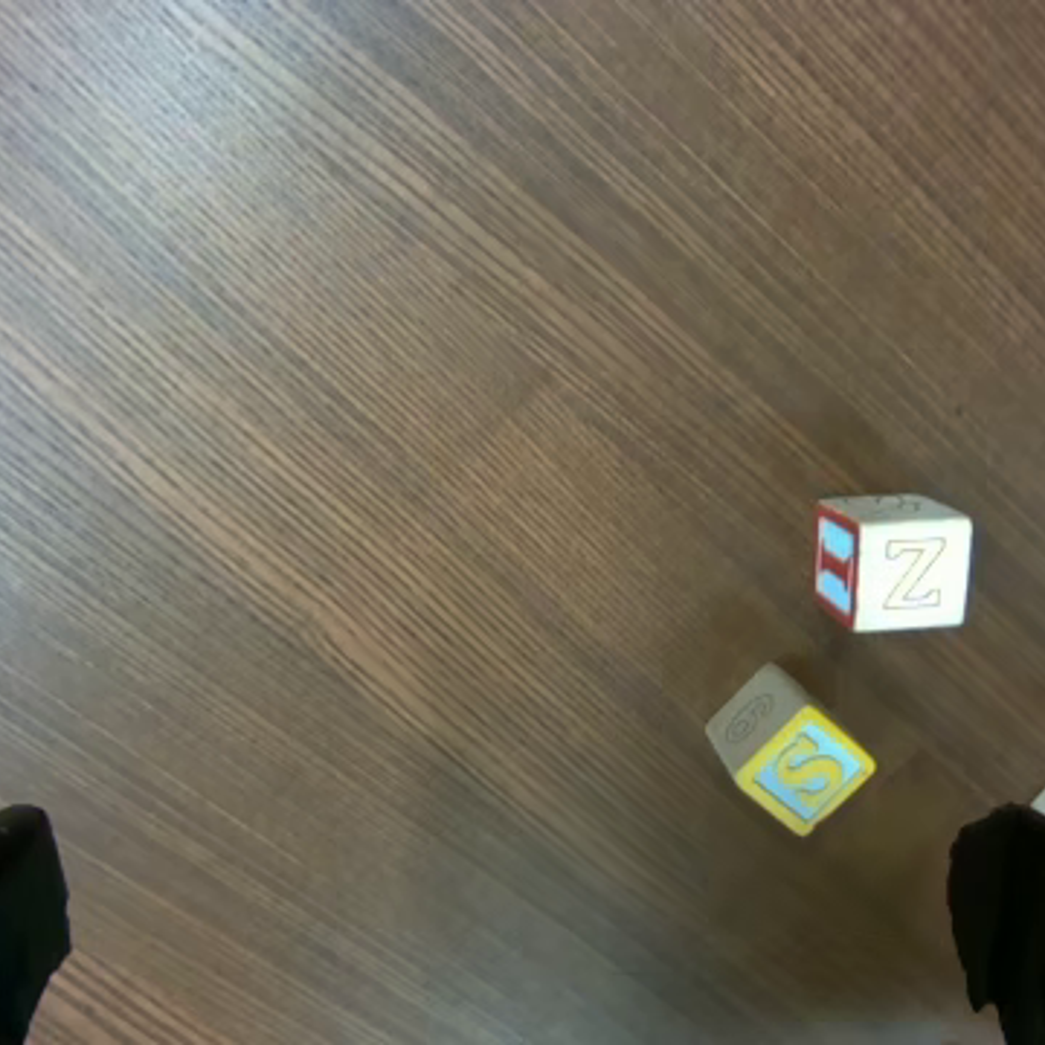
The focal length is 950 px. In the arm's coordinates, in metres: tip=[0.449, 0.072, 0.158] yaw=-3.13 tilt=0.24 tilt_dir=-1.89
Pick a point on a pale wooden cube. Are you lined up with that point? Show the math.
Pale wooden cube: pixel (892, 555)
Where the gripper would land: (474, 508)
Gap right in the picture ≈ 0.108 m
Gap up in the picture ≈ -0.007 m
Picture right, in the arm's axes = (cos(yaw), sin(yaw)) = (cos(-3.13), sin(-3.13)) = (-1.000, -0.012)
Picture up, in the arm's axes = (-sin(yaw), cos(yaw)) = (0.012, -1.000)
Move = gap right × picture right + gap up × picture up = 0.108 × (-1.000, -0.012) + (-0.007) × (0.012, -1.000) = (-0.108, 0.006) m
Goal = tip + move = (0.449, 0.072) + (-0.108, 0.006) = (0.341, 0.078) m
Length of the move = √((-0.108)² + 0.006²) = 0.108 m
Lined up (within 0.02 m)? 0.108 ≥ 0.02, so no
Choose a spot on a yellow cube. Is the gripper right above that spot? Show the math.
Yellow cube: pixel (796, 759)
Where the gripper would land: (474, 508)
Gap right in the picture ≈ 0.086 m
Gap up in the picture ≈ -0.064 m
Picture right, in the arm's axes = (cos(yaw), sin(yaw)) = (cos(-3.13), sin(-3.13)) = (-1.000, -0.012)
Picture up, in the arm's axes = (-sin(yaw), cos(yaw)) = (0.012, -1.000)
Move = gap right × picture right + gap up × picture up = 0.086 × (-1.000, -0.012) + (-0.064) × (0.012, -1.000) = (-0.087, 0.063) m
Goal = tip + move = (0.449, 0.072) + (-0.087, 0.063) = (0.362, 0.135) m
Length of the move = √((-0.087)² + 0.063²) = 0.107 m
Lined up (within 0.02 m)? 0.107 ≥ 0.02, so no
